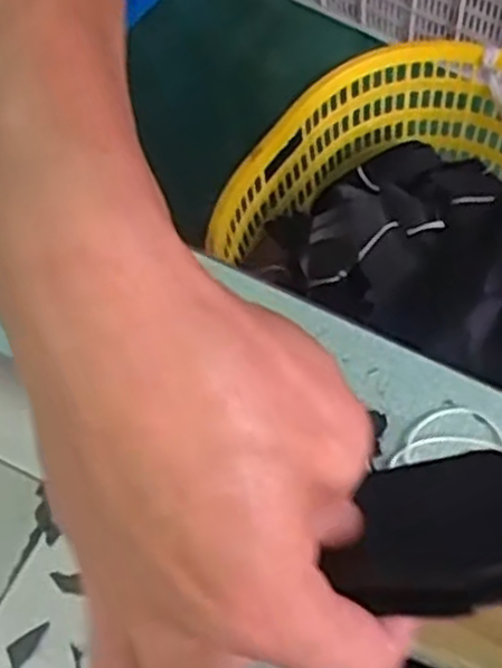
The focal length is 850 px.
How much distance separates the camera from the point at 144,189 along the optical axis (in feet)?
0.598

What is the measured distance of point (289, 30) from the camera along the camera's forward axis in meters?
1.569

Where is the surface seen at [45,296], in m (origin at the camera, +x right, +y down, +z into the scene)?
(-0.043, -0.008, 0.185)

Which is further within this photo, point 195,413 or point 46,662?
point 46,662

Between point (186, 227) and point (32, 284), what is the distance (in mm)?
1343

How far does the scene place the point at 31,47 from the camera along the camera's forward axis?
18.5 centimetres

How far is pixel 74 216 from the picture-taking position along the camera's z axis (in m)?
0.180

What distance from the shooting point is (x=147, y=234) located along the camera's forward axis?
0.181 metres

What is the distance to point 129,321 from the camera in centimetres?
18.0

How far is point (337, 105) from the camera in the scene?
4.018 ft

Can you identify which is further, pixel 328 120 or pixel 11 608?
pixel 328 120

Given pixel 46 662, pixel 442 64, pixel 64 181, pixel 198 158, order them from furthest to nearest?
pixel 198 158
pixel 442 64
pixel 46 662
pixel 64 181

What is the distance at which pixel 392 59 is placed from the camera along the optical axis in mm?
1209

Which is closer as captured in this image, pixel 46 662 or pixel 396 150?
pixel 46 662

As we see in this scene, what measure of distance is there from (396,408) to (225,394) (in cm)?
30.8

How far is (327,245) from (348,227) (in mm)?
38

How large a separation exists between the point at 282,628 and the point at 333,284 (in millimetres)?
920

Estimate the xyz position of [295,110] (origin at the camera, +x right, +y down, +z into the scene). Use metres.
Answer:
(0.063, -0.309, 1.156)

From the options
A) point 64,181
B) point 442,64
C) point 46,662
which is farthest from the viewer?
point 442,64

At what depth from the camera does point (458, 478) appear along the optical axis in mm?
284

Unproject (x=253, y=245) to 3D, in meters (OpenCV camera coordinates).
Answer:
(0.005, -0.127, 1.205)

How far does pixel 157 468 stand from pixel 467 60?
1.162m
